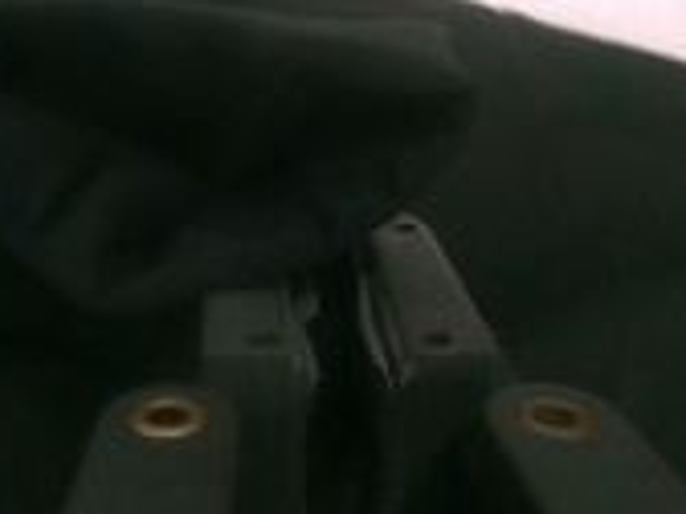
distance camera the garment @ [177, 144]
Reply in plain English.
From where the picture was taken, the garment @ [177, 144] is about 4.0 inches away.
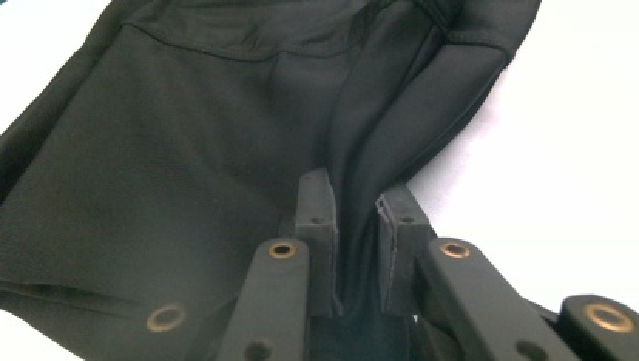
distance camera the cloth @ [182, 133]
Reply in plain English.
From where the picture was taken, the cloth @ [182, 133] is about 6.4 inches away.
